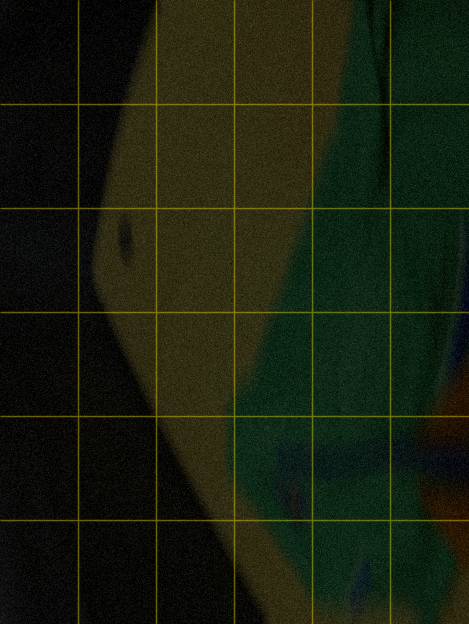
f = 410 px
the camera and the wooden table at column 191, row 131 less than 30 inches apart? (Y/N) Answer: Y
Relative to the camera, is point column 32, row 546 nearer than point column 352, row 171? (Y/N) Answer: N
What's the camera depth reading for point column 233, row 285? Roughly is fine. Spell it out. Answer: thirteen inches
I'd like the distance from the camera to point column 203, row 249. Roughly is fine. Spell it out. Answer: fourteen inches
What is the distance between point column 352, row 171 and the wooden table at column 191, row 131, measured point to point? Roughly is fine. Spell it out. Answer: eight inches
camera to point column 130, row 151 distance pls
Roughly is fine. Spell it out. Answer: twenty inches
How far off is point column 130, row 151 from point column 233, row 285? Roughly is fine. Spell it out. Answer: thirteen inches
